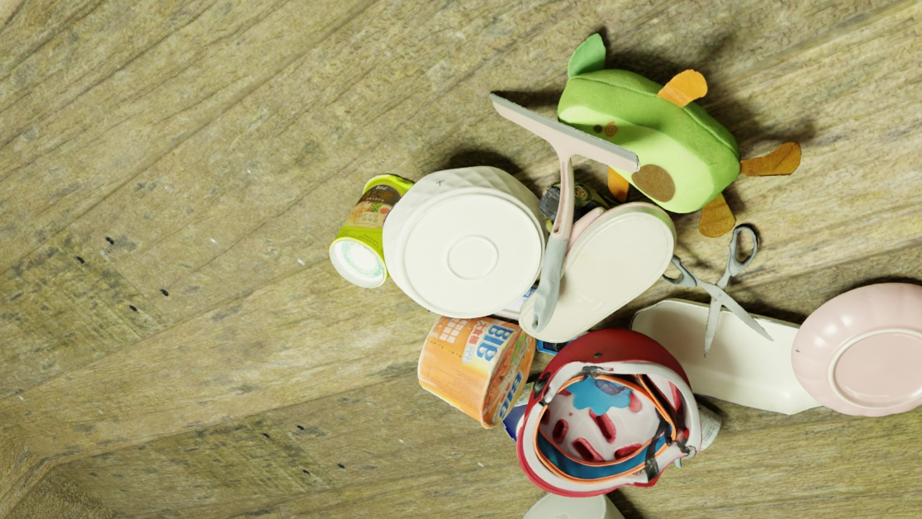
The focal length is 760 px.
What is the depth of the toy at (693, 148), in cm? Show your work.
Opposite edges: (567, 68), (799, 165)
Physical size ≈ 25.5 cm
Size in the image = √((799 − 567)² + (165 − 68)²) = 251 px
Distance = focal length × physical size ÷ size in the image = 760 × 25.5 ÷ 251 = 77.2 cm
